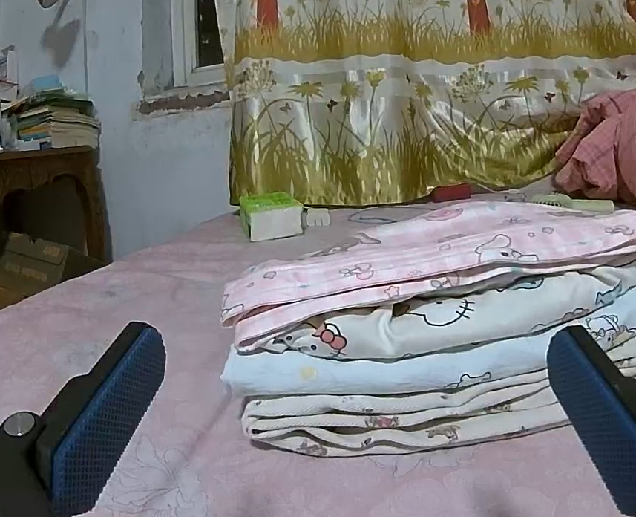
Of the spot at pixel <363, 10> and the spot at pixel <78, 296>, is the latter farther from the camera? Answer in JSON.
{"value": false}
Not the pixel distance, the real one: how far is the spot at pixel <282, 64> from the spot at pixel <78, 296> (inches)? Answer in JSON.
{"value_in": 25.3}
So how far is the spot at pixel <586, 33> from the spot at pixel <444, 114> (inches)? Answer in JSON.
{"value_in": 15.8}
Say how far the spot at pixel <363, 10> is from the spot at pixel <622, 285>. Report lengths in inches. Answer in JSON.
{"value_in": 31.5}
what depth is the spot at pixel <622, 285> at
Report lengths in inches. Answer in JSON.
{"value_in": 10.1}
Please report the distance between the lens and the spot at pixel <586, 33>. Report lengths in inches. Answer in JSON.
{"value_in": 31.9}
